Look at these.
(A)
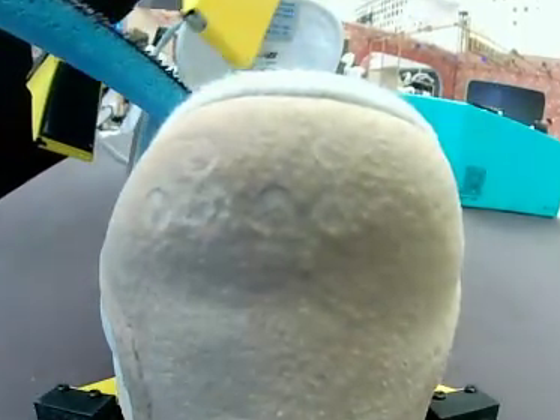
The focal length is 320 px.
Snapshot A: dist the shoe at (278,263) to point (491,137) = 0.44m
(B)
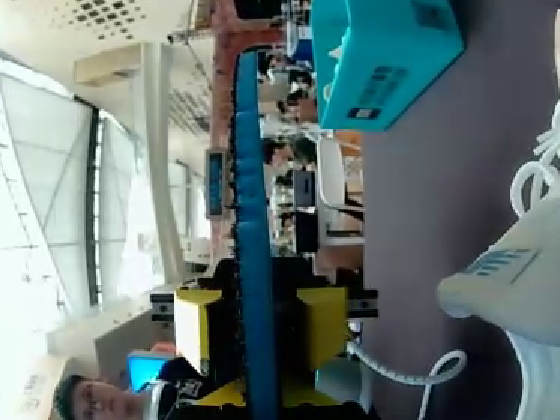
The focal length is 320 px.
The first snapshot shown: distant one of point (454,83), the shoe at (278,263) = point (454,83)
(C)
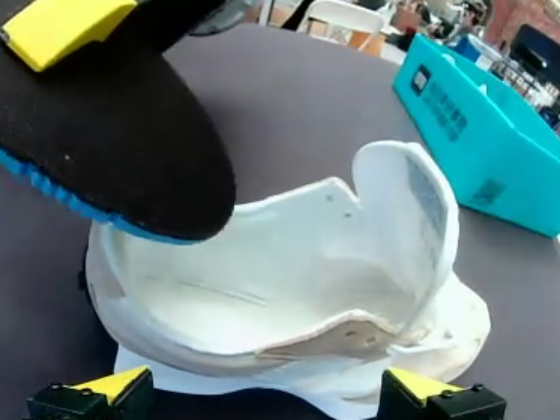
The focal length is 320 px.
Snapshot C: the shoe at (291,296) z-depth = 0.18m
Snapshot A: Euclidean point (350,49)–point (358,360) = 7.22m
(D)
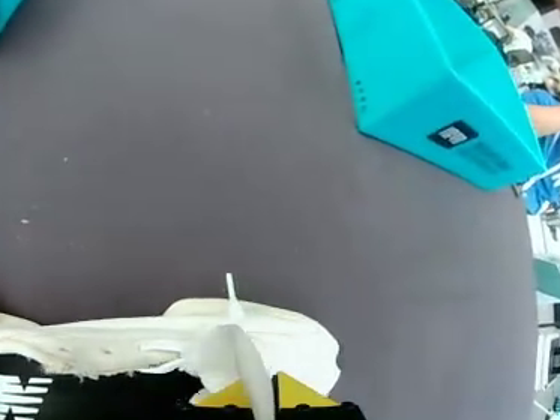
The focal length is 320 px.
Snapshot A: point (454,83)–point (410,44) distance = 1.16m
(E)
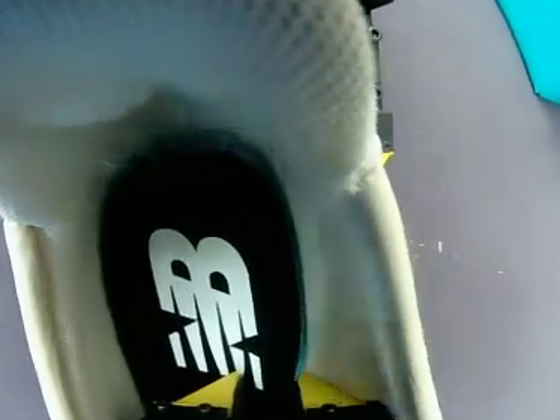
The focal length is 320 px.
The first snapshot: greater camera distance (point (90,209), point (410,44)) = point (410,44)
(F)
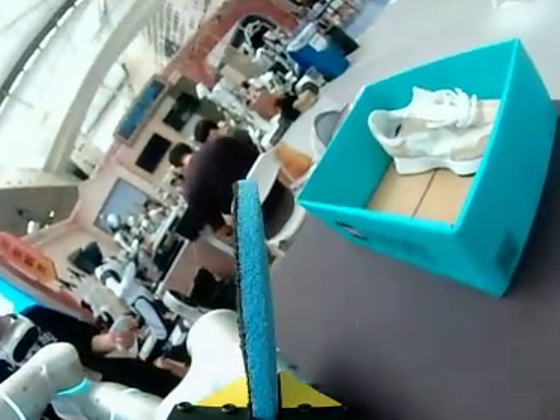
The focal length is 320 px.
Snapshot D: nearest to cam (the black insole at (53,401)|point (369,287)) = the black insole at (53,401)
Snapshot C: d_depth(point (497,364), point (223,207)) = 0.13m
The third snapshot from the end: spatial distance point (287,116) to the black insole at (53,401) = 0.31m
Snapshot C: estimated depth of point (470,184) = 0.37m
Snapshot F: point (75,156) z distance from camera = 6.87m
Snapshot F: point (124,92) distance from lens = 6.81m
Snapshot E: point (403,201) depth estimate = 0.15m
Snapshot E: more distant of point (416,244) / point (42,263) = point (416,244)
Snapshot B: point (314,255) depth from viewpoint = 2.49m
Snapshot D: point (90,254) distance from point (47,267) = 0.03m
